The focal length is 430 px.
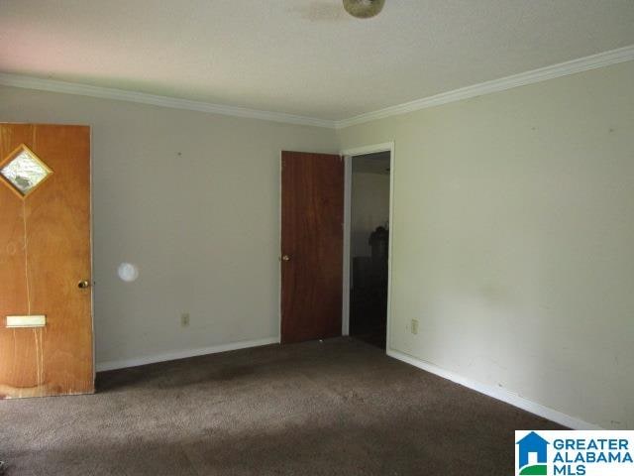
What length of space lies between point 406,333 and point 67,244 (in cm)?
291

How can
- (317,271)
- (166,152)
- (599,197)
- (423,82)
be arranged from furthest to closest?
(317,271) > (166,152) > (423,82) > (599,197)

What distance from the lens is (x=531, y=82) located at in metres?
2.97

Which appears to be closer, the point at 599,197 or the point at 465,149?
the point at 599,197

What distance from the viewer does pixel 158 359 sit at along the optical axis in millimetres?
3902

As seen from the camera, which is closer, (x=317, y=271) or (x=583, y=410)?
(x=583, y=410)

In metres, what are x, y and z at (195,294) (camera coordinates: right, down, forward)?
(-1.14, 0.53, 4.06)

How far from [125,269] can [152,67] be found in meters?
1.70

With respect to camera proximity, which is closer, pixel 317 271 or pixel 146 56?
pixel 146 56

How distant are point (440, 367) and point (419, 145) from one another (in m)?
1.93

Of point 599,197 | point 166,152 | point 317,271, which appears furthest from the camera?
point 317,271

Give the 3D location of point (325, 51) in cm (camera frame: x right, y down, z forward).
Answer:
(5, -113, 261)

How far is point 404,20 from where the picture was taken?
2180 mm

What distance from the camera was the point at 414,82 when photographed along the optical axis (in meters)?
3.24

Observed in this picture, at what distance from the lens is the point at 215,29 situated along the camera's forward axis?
2.31 metres

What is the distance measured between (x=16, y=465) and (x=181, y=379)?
1314mm

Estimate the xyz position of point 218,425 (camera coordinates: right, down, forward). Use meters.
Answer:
(-0.63, 1.21, 2.78)

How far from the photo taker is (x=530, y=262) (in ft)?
9.88

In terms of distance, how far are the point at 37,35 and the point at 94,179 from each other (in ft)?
4.43

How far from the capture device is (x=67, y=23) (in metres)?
2.27

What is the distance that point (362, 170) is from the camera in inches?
272

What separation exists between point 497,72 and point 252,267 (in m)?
2.75

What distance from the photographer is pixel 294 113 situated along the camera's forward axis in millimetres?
4352
